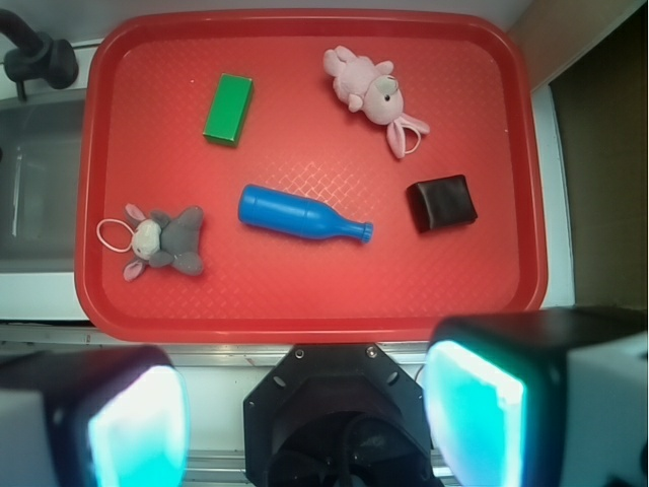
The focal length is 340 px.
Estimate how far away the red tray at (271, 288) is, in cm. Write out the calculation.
Actual size ≈ 39.8 cm
Edges: (80, 176), (538, 176)
Apparent size = 538 - 80 = 458 px
Depth = focal length × actual size / apparent size = 340 × 39.8 / 458 = 29.5 cm
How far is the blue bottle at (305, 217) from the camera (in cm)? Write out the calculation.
Actual size ≈ 10.7 cm
Edges: (239, 202), (371, 233)
Apparent size = √((371 - 239)² + (233 - 202)²) = 136 px
Depth = focal length × actual size / apparent size = 340 × 10.7 / 136 = 26.7 cm
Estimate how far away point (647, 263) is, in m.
0.225
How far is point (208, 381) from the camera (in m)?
0.274
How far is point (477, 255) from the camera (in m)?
0.290
